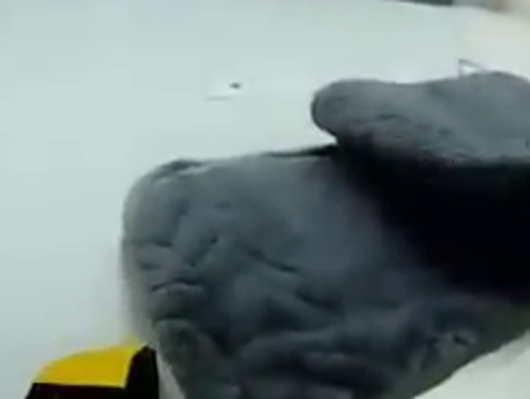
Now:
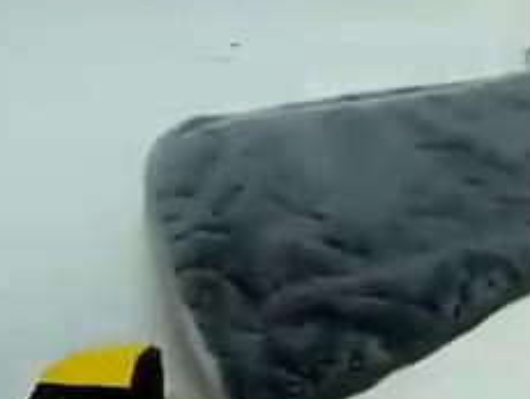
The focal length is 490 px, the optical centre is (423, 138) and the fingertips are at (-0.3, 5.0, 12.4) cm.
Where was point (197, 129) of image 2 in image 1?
[177, 174]
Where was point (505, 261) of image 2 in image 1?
[474, 320]
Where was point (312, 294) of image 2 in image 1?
[283, 348]
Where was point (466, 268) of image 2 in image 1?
[435, 326]
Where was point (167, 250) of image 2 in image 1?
[144, 298]
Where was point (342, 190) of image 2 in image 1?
[315, 244]
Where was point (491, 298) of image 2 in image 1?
[460, 354]
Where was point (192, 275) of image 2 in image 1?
[168, 326]
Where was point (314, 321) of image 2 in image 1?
[285, 375]
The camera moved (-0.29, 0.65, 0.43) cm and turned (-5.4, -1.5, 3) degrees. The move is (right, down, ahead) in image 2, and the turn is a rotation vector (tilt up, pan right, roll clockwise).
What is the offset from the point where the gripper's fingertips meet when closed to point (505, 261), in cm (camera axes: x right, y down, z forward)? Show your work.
Same point in image 1: (474, 320)
Lens distortion: too large to triangulate
Depth ≈ 18.9 cm
Right of the camera ≈ 3.3 cm
Down from the camera ≈ 4.9 cm
From the fingertips = (right, down, depth) - fingertips = (3.3, 4.9, 18.9) - (-0.3, 5.0, 12.4) = (3.6, -0.1, 6.5) cm
Would the fingertips close on that exact spot? no
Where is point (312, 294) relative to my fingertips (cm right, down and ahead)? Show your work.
Same point in image 1: (283, 348)
Lens distortion: too large to triangulate
Depth ≈ 15.4 cm
Right of the camera ≈ -3.7 cm
Down from the camera ≈ 5.2 cm
From the fingertips = (right, down, depth) - fingertips = (-3.7, 5.2, 15.4) - (-0.3, 5.0, 12.4) = (-3.4, 0.2, 3.0) cm
Would the fingertips close on that exact spot? no
